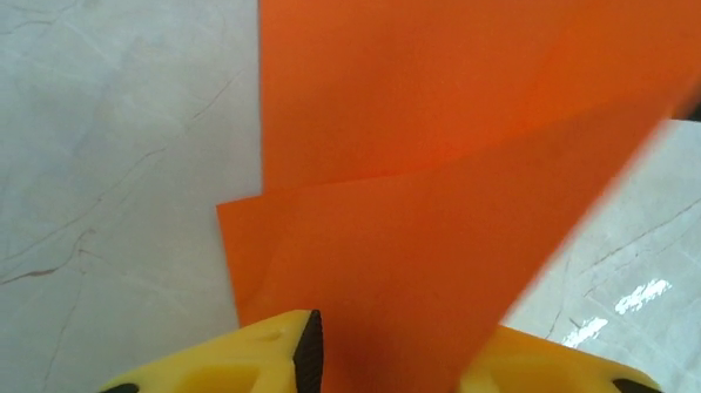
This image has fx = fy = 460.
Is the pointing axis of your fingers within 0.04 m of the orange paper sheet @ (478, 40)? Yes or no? No
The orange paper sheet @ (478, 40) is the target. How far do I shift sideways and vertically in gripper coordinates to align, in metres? Right by 0.024 m, up by 0.051 m
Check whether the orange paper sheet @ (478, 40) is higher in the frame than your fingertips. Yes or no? Yes
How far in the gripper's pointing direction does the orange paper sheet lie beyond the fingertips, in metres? Approx. 0.037 m
